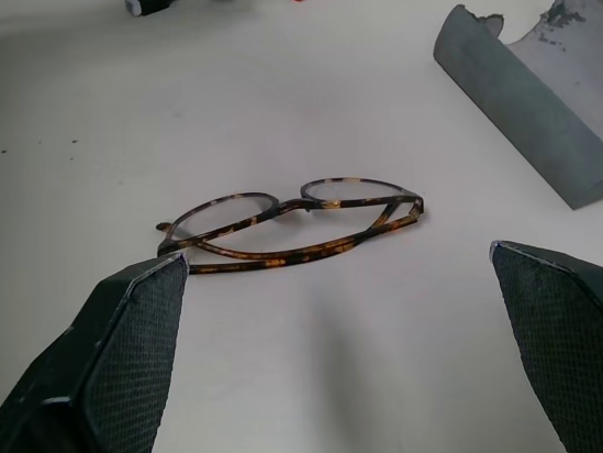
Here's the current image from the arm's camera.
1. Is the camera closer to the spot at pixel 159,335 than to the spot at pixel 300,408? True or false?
true
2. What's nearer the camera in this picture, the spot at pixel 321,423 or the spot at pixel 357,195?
spot at pixel 321,423
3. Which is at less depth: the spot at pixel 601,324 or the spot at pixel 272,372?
spot at pixel 601,324
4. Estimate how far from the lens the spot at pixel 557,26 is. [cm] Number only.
32.1
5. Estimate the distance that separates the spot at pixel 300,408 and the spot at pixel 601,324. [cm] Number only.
12.2
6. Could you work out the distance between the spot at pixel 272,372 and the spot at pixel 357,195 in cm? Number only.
10.3
